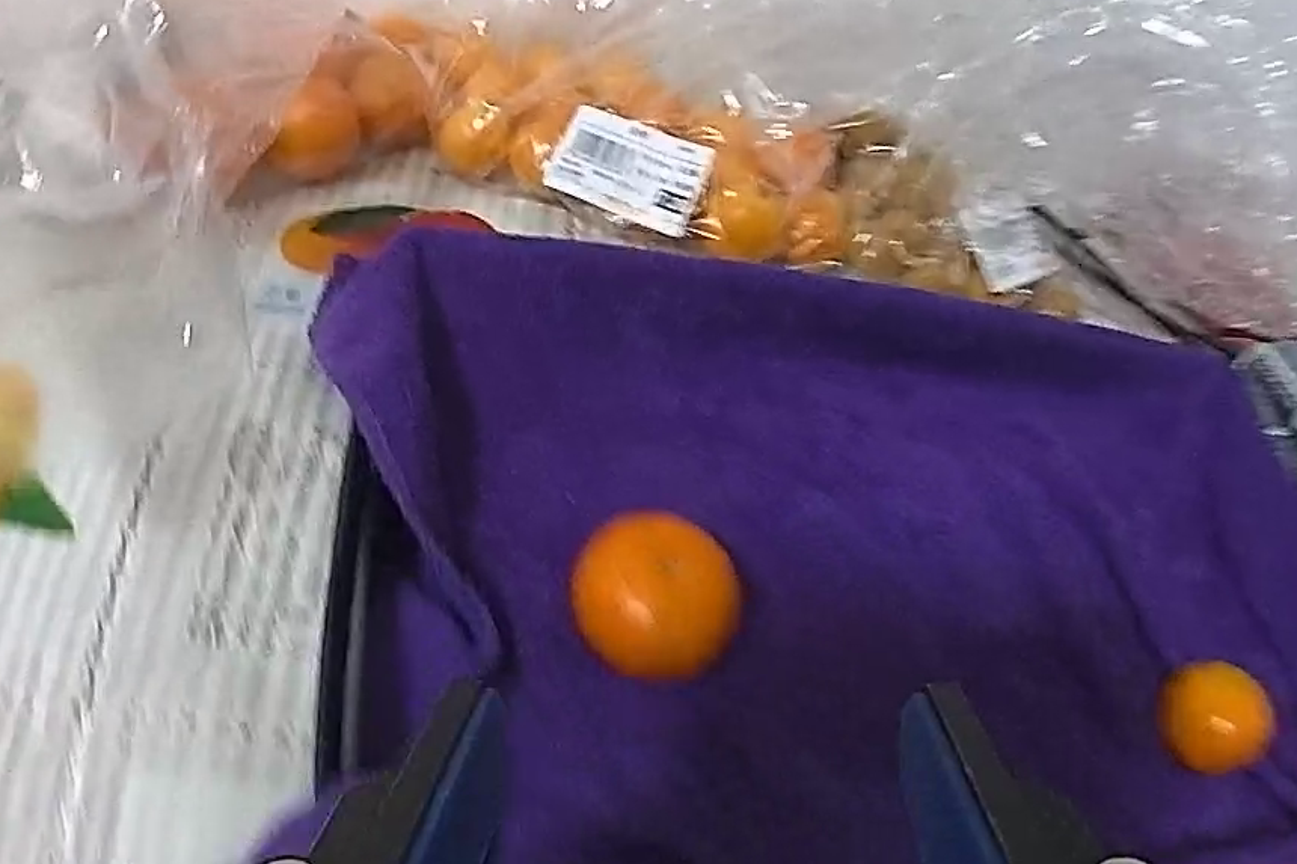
[request] Measure the width of the smoother orange seen at (656, 600) from the image. In meters, please. Digits only.
[reply] 0.040
[request] I'm trying to tell which is farther from the camera, the towel seen at (1033, 511) or the smoother orange seen at (656, 600).
[reply] towel
